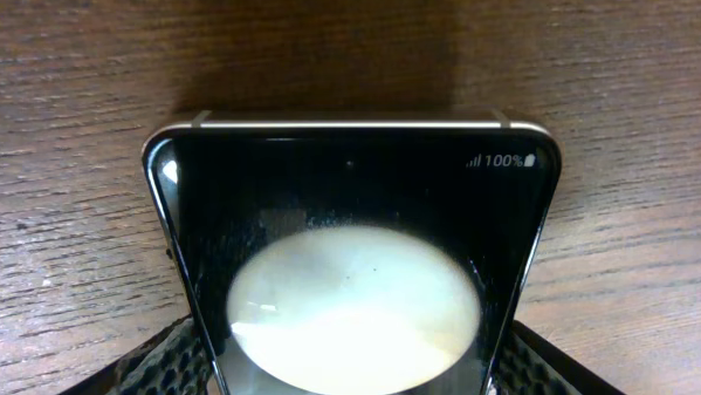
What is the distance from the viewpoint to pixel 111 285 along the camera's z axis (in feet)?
0.286

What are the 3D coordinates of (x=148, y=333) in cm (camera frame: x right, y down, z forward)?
(-5.1, 3.4, 9.6)

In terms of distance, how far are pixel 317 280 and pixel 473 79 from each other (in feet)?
0.175

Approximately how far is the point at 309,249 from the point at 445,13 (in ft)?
0.171

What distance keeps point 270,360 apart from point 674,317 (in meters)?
0.160

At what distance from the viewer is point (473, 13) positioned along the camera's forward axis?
74 mm

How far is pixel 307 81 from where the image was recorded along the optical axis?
0.073 metres

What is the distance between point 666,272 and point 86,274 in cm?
17.7

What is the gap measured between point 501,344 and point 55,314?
0.341ft

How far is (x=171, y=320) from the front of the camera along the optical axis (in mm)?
95

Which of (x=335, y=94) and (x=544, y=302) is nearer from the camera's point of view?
(x=335, y=94)

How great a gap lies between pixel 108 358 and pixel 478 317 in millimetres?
92

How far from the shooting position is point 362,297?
78 millimetres

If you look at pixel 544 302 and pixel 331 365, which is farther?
pixel 544 302

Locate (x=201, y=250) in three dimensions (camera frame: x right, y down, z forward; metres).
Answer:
(-0.029, 0.010, 0.074)

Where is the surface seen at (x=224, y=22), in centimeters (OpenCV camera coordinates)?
(-2.2, -3.0, 6.6)

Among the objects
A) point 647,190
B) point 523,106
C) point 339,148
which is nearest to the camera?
point 339,148

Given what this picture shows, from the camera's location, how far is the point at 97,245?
8.2cm

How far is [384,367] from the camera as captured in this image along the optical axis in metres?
0.088

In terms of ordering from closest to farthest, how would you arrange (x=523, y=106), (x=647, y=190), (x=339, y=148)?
(x=339, y=148), (x=523, y=106), (x=647, y=190)

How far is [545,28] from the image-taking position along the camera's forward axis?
7.9 cm

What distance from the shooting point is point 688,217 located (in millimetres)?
118
